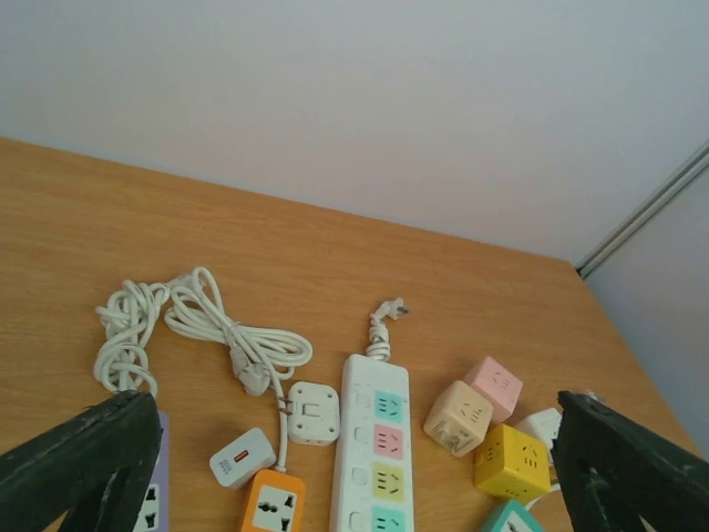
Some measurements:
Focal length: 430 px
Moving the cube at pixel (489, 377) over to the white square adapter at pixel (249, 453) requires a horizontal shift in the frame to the left.
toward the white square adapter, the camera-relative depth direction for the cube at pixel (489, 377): closer
